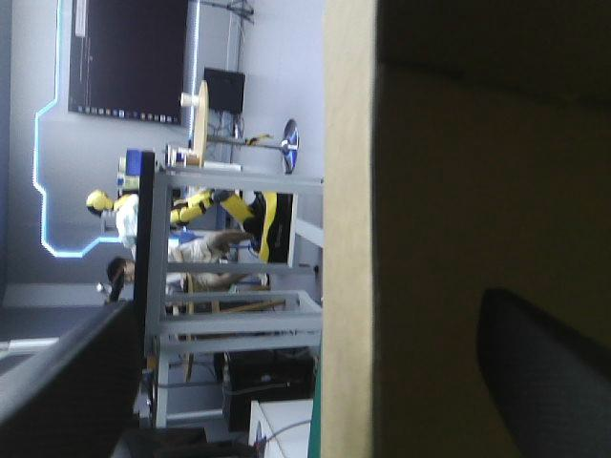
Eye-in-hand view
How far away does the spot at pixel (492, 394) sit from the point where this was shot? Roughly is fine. about 11 cm
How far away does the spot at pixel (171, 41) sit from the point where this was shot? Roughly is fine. about 458 cm
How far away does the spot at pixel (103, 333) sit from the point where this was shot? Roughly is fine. about 10 cm
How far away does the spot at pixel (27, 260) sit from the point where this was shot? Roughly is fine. about 453 cm
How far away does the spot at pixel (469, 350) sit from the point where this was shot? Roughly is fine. about 14 cm
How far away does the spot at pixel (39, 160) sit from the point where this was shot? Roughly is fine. about 439 cm
